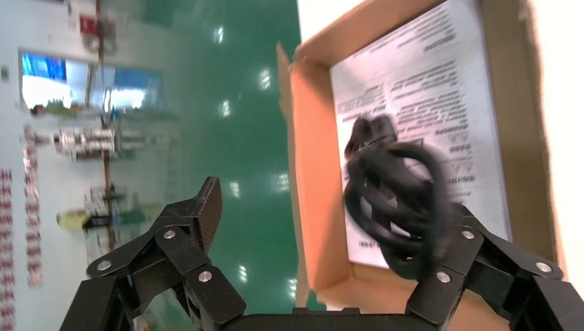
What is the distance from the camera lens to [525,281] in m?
0.09

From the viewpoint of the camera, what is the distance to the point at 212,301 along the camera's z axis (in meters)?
0.08

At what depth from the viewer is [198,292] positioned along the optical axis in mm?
82

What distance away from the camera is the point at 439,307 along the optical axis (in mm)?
76

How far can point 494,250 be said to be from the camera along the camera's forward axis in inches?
4.09

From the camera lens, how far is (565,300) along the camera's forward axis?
0.08 m
